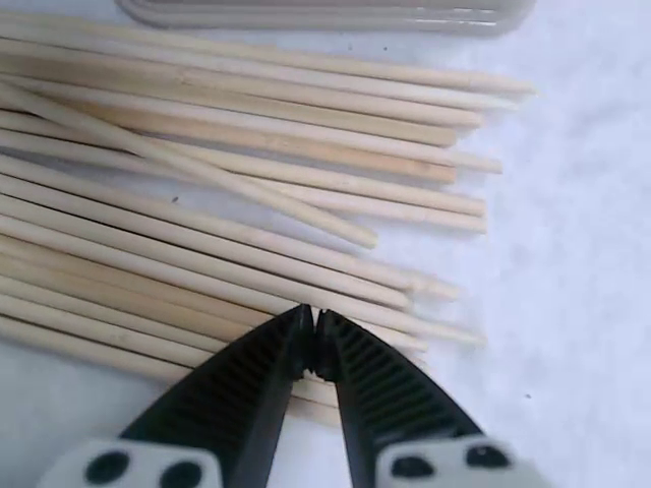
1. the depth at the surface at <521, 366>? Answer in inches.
Roughly 6.4 inches
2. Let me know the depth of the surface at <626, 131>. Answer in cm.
Roughly 17.3 centimetres
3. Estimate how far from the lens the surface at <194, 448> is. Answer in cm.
Roughly 7.9 centimetres
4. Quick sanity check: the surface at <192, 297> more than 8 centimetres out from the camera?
Yes
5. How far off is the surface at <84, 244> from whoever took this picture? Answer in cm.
Roughly 14.8 centimetres
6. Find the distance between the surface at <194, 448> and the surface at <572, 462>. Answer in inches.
Roughly 5.5 inches
